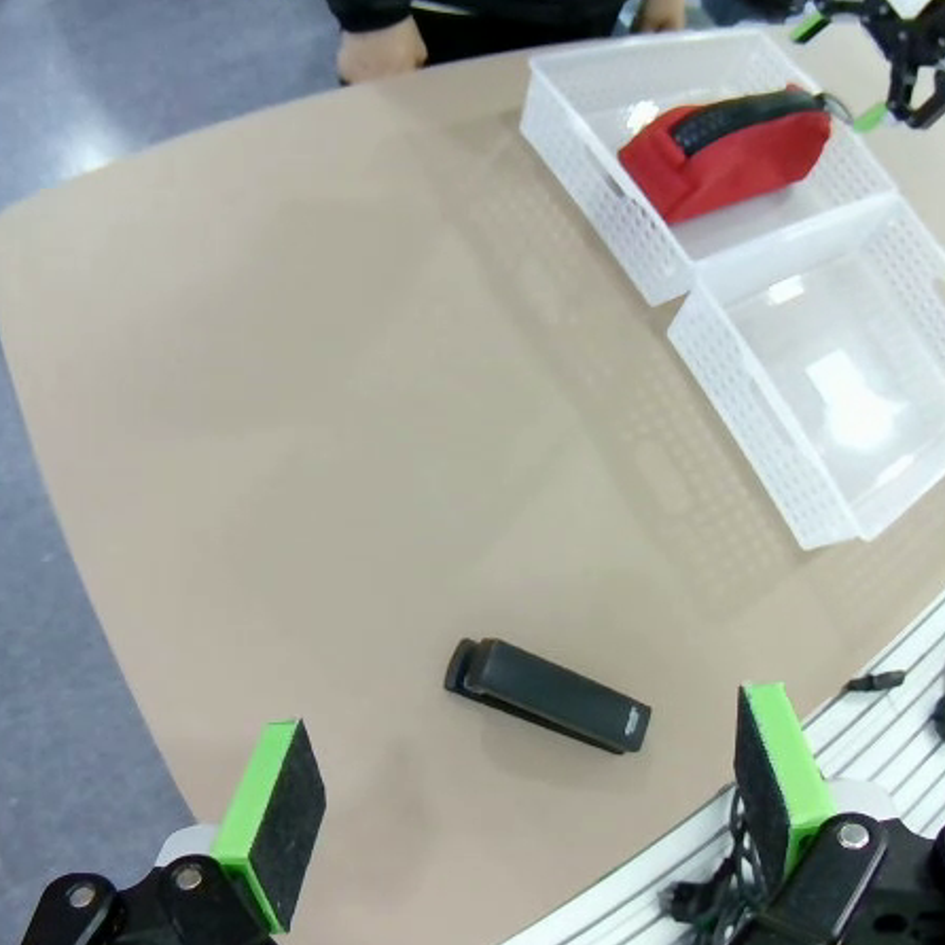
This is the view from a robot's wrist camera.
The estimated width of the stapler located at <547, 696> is 3.4 cm.
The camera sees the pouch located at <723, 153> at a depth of 52.0 cm.
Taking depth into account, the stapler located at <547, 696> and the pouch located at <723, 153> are 41.9 cm apart.
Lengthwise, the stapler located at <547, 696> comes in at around 12.2 cm.
